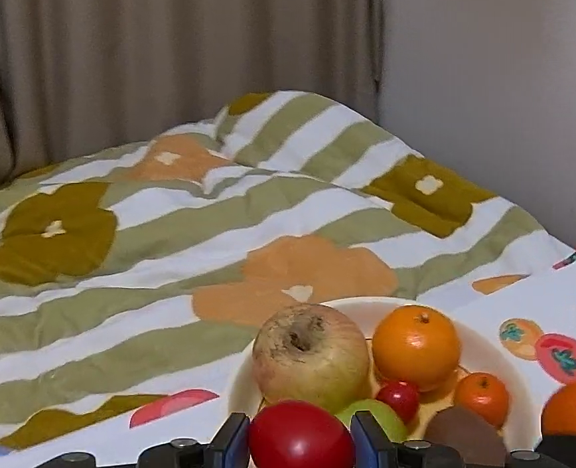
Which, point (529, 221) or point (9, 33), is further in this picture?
point (9, 33)

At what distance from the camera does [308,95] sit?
1.115 meters

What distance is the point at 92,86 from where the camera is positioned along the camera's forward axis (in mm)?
1138

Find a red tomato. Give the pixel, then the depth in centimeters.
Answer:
(302, 451), 12.4 centimeters

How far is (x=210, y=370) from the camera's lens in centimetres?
58.3

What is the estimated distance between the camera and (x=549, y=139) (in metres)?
0.951

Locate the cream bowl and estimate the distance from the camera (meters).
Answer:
(518, 384), 0.286 meters

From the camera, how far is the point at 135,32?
113.6 cm

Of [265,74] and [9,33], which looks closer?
[9,33]

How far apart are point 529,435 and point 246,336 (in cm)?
41.7

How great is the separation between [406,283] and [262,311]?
214 millimetres

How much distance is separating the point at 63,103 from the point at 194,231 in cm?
62.0

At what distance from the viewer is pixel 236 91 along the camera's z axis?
1338 millimetres

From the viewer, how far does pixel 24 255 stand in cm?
78.6

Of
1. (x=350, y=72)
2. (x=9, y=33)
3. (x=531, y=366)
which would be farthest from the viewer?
(x=350, y=72)

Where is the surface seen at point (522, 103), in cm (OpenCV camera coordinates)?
(51.3, -30.6, 99.0)

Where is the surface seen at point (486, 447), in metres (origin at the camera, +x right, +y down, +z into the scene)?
(0.110, 0.114, 0.238)

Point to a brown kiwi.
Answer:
[465, 437]

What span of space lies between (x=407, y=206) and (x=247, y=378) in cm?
64.3

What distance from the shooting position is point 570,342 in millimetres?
358
